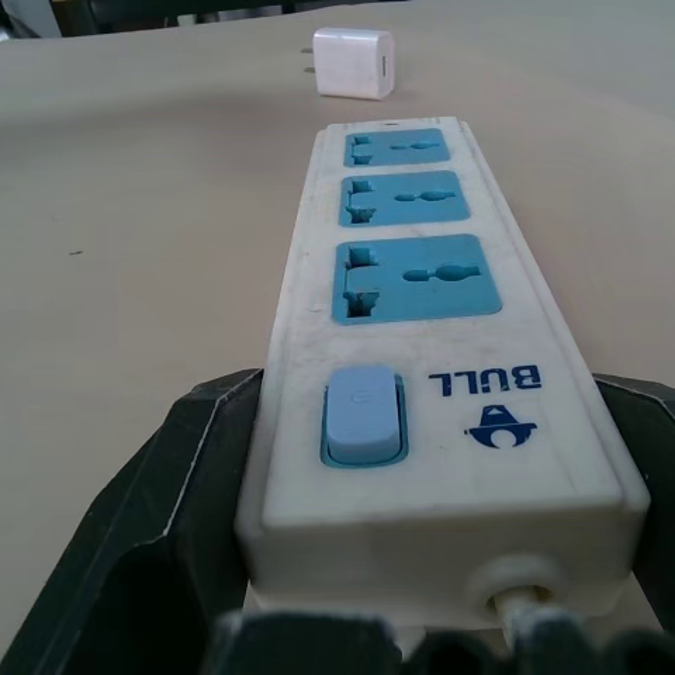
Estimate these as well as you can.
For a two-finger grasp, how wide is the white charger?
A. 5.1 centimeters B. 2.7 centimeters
A. 5.1 centimeters
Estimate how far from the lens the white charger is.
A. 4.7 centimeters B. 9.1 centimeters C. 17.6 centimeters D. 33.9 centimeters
D. 33.9 centimeters
